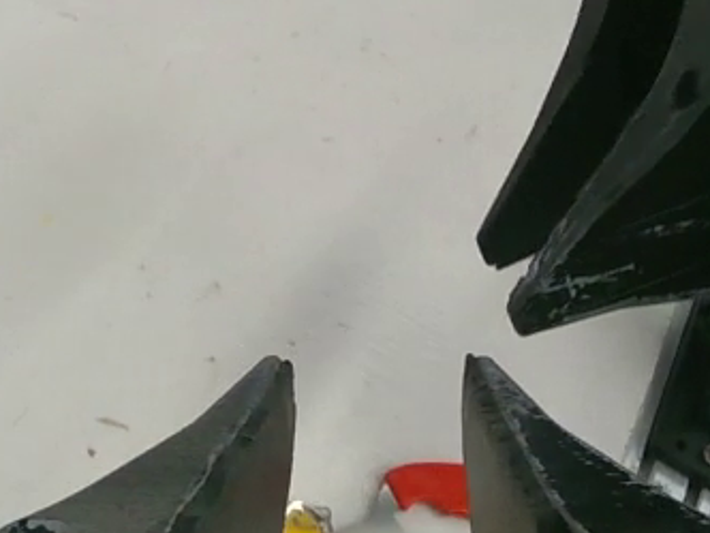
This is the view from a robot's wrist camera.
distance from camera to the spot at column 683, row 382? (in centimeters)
47.9
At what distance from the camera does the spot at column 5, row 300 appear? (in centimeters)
41.5
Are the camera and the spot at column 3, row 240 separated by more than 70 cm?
no
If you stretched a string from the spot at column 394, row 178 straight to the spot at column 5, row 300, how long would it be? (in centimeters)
23.0
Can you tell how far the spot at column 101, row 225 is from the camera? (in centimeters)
44.9
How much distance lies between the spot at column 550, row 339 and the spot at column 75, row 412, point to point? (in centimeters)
25.9
